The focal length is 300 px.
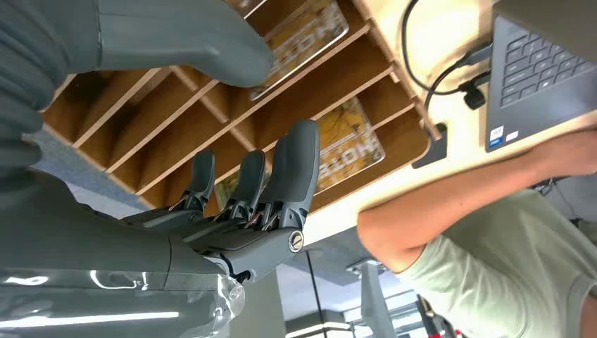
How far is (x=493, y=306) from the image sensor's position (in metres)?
0.45

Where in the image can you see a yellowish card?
(348, 144)

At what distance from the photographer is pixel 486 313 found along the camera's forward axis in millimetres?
449

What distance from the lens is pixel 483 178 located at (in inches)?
16.31

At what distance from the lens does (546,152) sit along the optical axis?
40.6 cm

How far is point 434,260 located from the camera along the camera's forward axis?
1.439 ft
